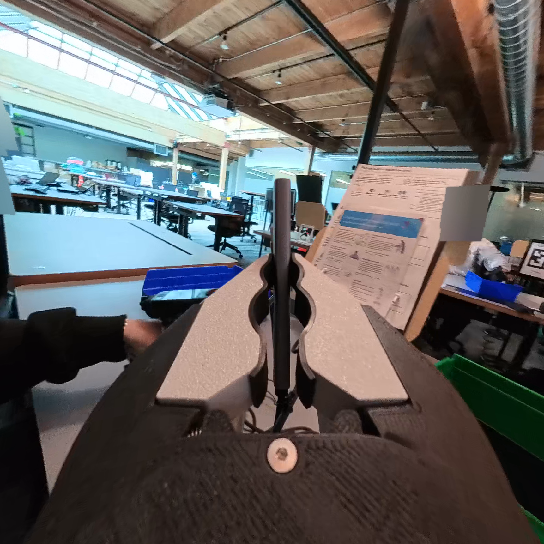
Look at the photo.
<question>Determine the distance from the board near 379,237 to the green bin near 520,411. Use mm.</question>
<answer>422 mm</answer>
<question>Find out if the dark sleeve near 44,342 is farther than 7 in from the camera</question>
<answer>yes</answer>
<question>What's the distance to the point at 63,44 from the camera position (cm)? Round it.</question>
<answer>476 cm</answer>
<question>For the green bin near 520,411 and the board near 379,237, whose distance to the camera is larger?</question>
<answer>the board</answer>
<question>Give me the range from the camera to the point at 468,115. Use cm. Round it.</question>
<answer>369 cm</answer>
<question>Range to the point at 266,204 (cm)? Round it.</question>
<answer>367 cm</answer>
